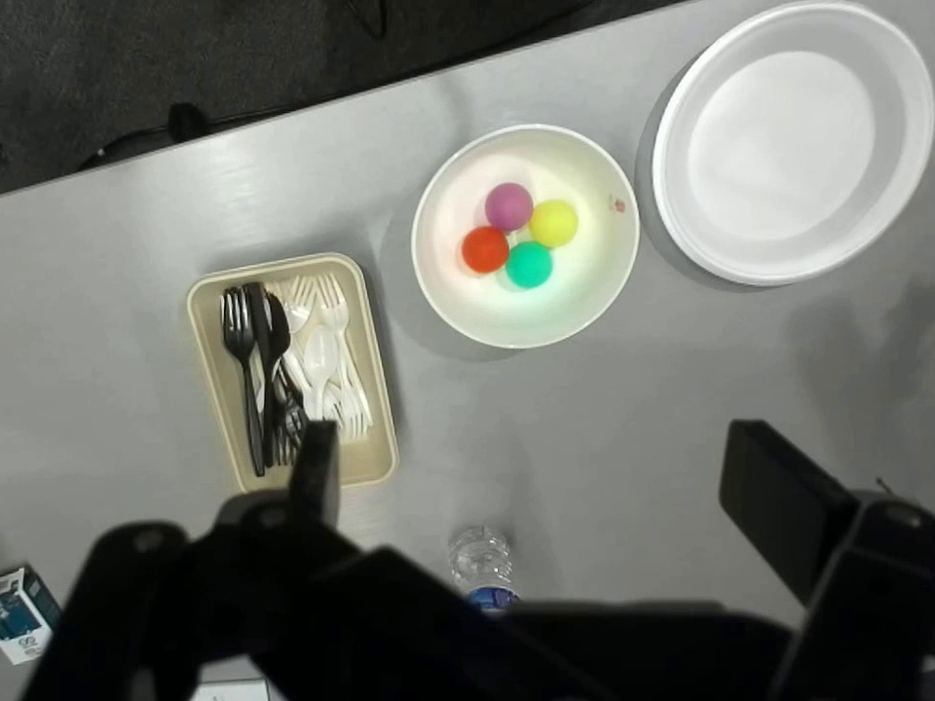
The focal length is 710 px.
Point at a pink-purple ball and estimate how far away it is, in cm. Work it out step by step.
Position in the image: (509, 207)
Edges: (497, 229), (520, 184)
Apparent span = sqrt((520 - 497)^2 + (229 - 184)^2) = 51 px
Physical span: about 4.0 cm
Distance from the camera = focal length * physical span / apparent span = 710 * 4.0 / 51 = 55.7 cm
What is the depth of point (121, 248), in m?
0.641
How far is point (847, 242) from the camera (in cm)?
60.5
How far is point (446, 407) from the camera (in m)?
0.693
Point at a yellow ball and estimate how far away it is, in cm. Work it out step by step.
Position in the image: (553, 225)
Edges: (542, 245), (565, 200)
Apparent span = sqrt((565 - 542)^2 + (245 - 200)^2) = 51 px
Physical span: about 4.1 cm
Distance from the camera = focal length * physical span / apparent span = 710 * 4.1 / 51 = 57.1 cm
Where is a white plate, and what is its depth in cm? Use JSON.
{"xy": [914, 147], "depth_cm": 58.1}
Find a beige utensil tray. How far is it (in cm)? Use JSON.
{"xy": [385, 444], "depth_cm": 67.9}
